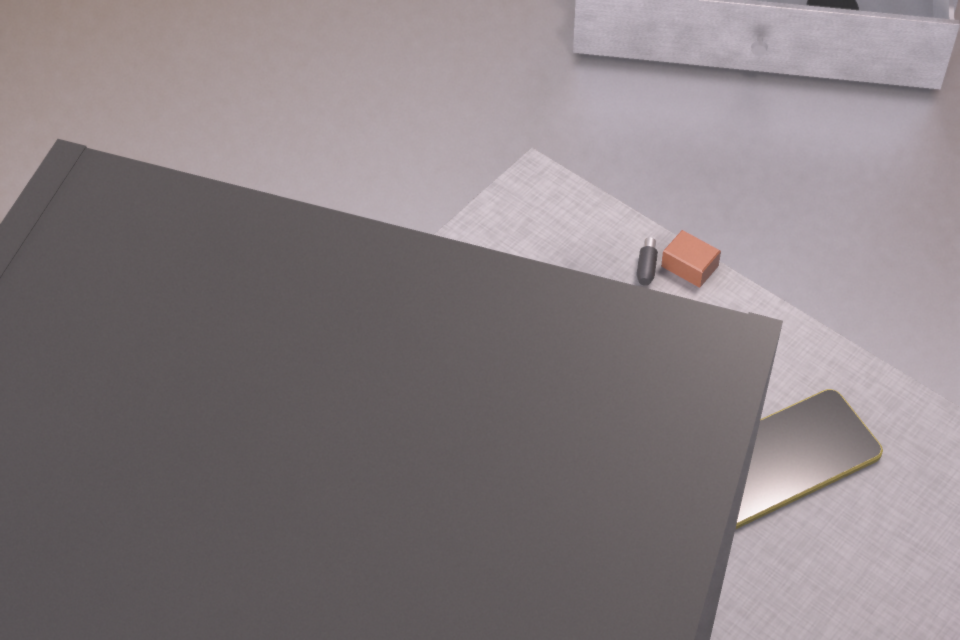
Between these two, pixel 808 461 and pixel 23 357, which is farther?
pixel 808 461

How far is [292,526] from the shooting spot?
58.4 centimetres

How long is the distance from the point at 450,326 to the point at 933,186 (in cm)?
210.9

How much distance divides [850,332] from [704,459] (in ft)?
6.191

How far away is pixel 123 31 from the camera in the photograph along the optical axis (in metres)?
2.841

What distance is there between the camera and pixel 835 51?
2681mm

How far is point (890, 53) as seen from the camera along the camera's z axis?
2666mm

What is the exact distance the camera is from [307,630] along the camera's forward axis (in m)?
0.559

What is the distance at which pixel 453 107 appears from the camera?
8.922ft

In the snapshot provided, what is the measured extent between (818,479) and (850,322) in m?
1.172

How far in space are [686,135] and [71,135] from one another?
102.2cm

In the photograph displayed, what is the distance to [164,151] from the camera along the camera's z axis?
2666 millimetres

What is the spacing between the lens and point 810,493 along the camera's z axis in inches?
51.44

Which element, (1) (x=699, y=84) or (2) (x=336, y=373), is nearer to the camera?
(2) (x=336, y=373)

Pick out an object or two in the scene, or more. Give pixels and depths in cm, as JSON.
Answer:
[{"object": "block", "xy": [690, 258], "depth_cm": 142.7}]

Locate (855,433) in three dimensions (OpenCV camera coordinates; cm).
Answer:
(31.0, 9.4, 133.3)

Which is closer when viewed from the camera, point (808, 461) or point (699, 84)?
point (808, 461)

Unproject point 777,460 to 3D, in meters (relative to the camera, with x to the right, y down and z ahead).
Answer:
(0.243, 0.115, 1.318)
